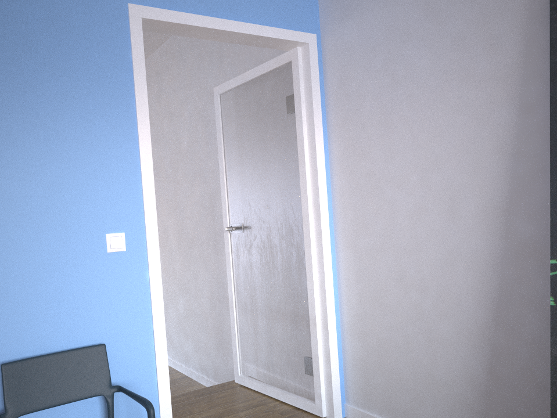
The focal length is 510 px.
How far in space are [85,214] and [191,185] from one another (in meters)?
2.33

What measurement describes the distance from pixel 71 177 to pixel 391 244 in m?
1.48

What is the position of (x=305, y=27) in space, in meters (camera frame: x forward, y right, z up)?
(2.83, 0.14, 0.98)

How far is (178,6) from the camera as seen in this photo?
2.43 m

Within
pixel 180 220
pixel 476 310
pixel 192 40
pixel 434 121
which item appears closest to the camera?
pixel 476 310

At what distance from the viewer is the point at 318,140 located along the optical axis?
282 centimetres

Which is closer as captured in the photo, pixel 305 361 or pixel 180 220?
pixel 305 361

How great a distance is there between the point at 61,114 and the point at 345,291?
1660 mm

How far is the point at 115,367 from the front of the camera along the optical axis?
2.17 meters

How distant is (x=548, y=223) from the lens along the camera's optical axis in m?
1.85

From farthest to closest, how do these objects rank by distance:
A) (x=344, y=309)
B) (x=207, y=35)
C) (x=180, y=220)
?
(x=180, y=220) > (x=344, y=309) > (x=207, y=35)

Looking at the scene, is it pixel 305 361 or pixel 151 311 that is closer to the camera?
pixel 151 311

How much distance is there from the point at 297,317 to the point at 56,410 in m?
1.40

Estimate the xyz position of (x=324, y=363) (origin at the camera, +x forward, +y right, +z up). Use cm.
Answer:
(284, 26, -86)

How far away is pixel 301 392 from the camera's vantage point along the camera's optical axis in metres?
2.99

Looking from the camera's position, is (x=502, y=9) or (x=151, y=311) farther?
(x=151, y=311)

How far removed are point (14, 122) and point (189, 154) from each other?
2.47 metres

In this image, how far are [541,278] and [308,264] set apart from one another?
50.1 inches

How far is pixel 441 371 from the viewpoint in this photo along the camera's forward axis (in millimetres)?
2272

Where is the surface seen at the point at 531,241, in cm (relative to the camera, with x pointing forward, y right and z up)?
(190, 93, -12)

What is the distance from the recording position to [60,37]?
2135mm

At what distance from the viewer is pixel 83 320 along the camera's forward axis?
6.94 feet

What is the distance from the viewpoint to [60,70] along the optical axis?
213 cm
